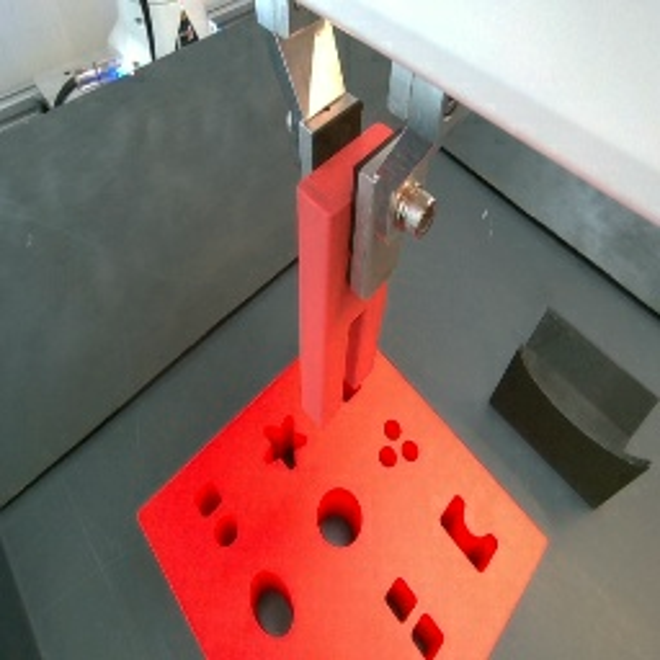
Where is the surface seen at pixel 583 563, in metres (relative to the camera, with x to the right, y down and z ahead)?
(0.232, 0.153, 0.354)

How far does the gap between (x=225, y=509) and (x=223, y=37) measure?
0.358 metres

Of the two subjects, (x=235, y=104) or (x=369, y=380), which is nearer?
(x=369, y=380)

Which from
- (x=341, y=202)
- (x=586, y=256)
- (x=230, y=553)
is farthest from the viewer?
(x=586, y=256)

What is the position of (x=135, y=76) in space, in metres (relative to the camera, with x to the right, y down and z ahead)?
(-0.180, -0.186, 0.386)

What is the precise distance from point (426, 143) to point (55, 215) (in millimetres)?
370

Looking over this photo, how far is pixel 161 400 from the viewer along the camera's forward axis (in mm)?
411

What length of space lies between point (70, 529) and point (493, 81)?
41.1cm

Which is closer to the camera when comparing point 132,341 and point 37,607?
point 37,607

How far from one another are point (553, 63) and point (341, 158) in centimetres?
7.8

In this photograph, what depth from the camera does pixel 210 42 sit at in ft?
1.375

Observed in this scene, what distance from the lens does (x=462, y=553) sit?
307mm

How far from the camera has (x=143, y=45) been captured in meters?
0.675

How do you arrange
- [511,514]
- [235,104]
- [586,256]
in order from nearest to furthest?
[511,514] < [235,104] < [586,256]

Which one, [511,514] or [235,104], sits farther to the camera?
[235,104]

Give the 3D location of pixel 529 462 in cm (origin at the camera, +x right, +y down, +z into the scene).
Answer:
(20.5, 9.6, 39.6)

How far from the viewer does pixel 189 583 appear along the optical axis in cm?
29.0

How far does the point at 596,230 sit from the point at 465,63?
1.819 feet

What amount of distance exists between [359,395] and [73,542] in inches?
10.52

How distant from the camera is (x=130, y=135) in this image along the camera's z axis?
0.385m

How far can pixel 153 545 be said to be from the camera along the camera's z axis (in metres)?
0.301

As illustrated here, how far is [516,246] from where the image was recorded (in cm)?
53.5

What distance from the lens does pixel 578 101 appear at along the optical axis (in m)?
0.061
